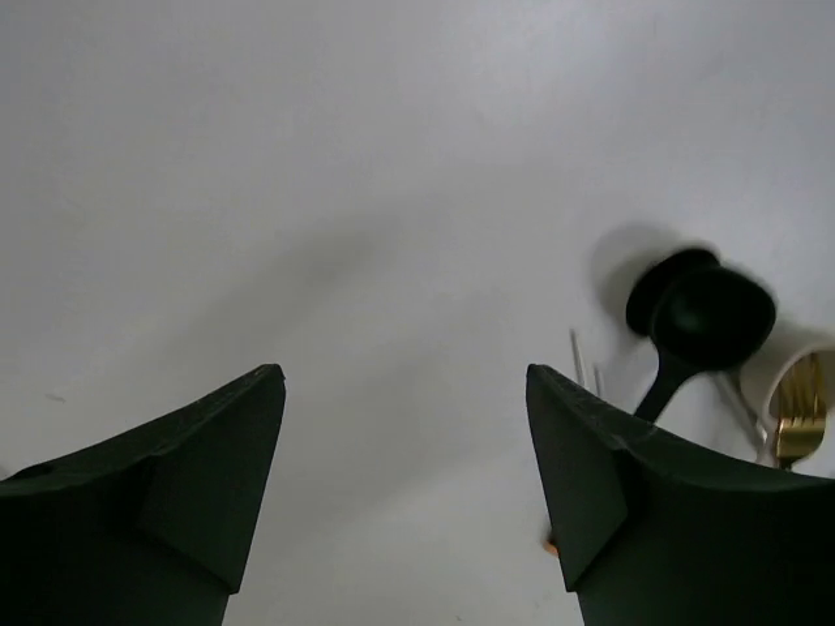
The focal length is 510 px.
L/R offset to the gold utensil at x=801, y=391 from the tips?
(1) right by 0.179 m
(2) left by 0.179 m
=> (1)
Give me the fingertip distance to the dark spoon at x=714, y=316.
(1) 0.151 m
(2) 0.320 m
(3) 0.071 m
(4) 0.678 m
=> (1)
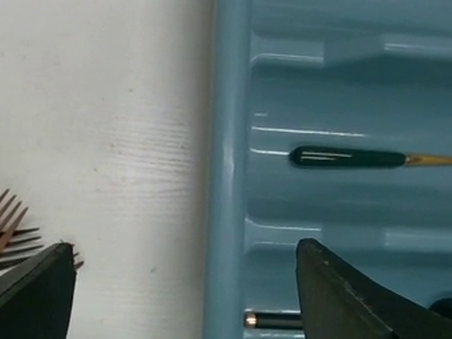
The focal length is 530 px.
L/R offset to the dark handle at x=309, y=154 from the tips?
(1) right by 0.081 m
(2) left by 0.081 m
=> (1)
